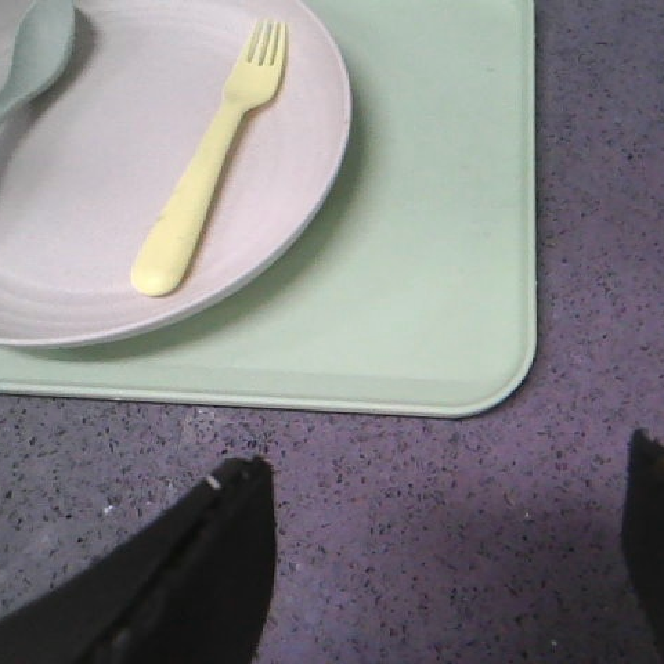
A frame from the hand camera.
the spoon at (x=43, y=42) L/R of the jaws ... left
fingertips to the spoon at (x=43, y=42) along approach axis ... 27.0 cm
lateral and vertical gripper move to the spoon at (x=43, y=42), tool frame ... left by 19.9 cm, up by 7.9 cm
